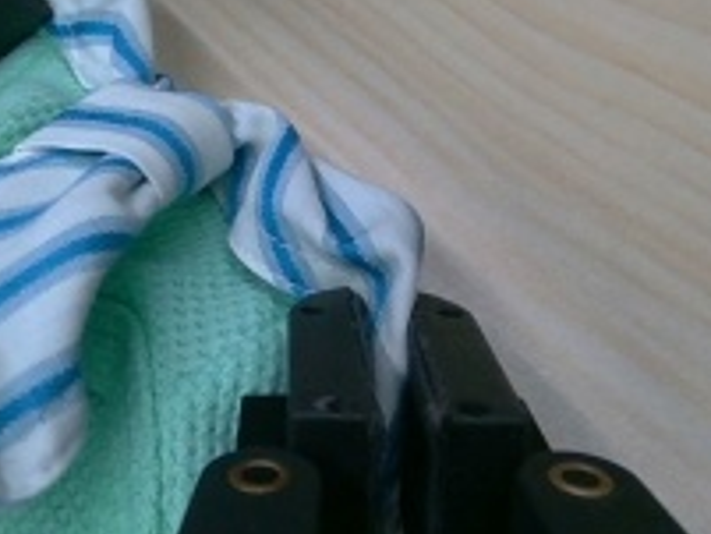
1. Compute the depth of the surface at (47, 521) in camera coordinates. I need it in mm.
90 mm
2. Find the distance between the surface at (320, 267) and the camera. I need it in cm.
9.8 cm
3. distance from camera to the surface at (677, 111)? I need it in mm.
143 mm
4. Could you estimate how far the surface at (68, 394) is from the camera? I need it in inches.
3.3 in
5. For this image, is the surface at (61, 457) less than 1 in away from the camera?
nope
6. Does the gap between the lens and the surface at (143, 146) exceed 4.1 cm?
yep
